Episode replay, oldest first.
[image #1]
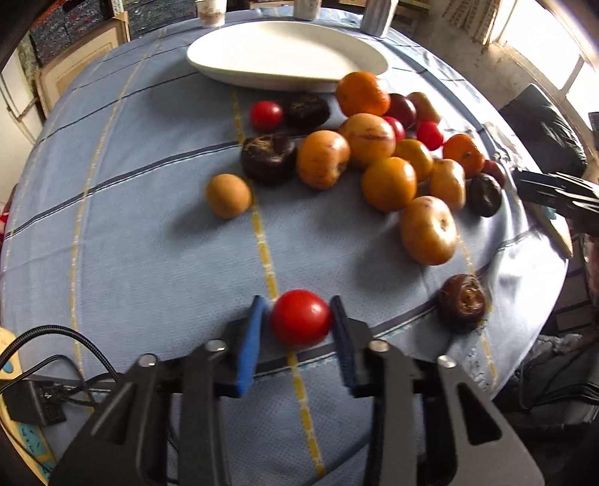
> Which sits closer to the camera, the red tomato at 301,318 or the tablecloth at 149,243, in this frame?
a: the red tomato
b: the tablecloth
a
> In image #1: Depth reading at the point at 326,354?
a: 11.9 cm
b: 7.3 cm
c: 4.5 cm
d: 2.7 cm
a
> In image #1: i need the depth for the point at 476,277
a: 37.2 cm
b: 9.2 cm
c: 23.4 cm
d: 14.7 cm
d
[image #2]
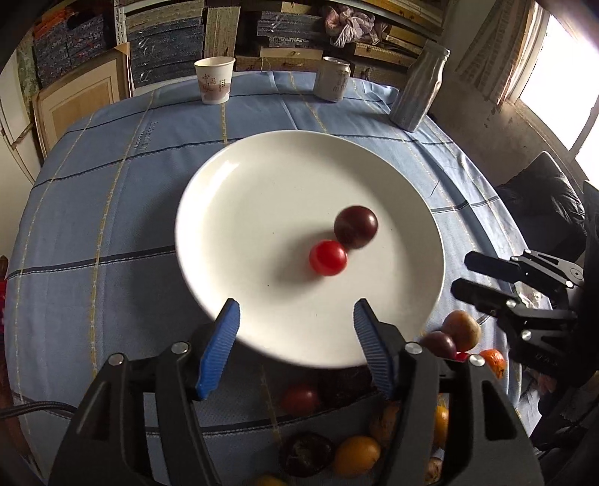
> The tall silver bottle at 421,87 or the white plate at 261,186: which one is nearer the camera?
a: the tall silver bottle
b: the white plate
b
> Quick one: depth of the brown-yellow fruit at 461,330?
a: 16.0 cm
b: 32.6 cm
a
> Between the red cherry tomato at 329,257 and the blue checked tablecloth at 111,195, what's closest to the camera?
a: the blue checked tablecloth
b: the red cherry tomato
b
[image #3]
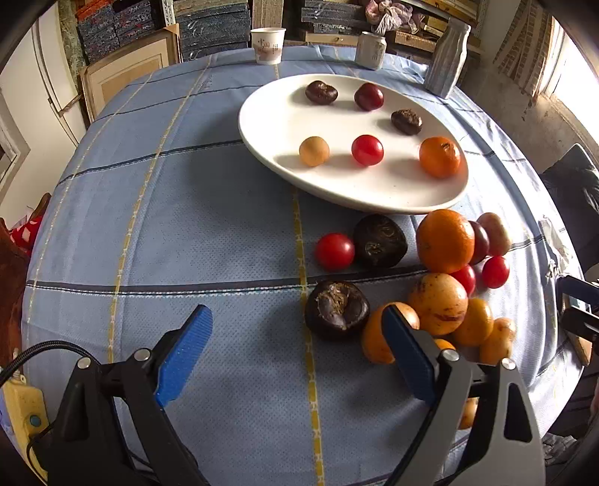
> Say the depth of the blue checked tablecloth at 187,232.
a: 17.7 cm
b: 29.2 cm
a
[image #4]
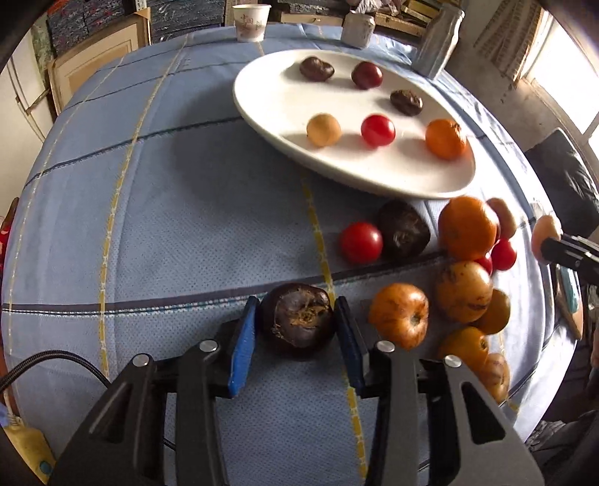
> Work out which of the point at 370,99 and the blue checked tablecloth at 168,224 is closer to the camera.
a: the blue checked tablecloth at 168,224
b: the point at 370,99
a
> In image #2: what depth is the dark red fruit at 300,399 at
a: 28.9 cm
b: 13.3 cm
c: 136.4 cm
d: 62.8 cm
b
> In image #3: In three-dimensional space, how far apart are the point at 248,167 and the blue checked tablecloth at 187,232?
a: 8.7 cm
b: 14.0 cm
a
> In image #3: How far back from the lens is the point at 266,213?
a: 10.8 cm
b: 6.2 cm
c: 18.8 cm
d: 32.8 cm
c
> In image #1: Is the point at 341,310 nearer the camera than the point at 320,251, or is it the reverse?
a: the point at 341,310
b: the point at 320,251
a
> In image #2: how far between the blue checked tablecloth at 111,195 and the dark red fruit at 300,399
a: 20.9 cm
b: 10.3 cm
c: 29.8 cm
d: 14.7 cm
c
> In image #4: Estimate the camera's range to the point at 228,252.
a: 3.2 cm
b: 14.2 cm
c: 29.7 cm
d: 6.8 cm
b
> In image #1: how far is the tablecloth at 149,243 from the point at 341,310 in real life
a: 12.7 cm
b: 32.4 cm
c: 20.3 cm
a
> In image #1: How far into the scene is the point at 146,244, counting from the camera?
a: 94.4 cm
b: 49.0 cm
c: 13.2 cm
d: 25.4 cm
c
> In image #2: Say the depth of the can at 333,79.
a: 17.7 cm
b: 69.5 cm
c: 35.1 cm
c
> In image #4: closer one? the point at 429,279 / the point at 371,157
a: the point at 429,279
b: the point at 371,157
a
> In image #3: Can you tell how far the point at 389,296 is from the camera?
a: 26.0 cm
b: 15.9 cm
b
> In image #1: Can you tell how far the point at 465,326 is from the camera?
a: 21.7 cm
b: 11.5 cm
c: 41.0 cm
b
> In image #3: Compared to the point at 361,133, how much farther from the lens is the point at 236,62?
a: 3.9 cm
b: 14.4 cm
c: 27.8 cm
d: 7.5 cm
b
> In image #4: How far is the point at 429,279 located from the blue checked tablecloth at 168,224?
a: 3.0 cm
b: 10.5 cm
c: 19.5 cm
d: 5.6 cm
c
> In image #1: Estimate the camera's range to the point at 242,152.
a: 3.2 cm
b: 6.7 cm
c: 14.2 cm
c
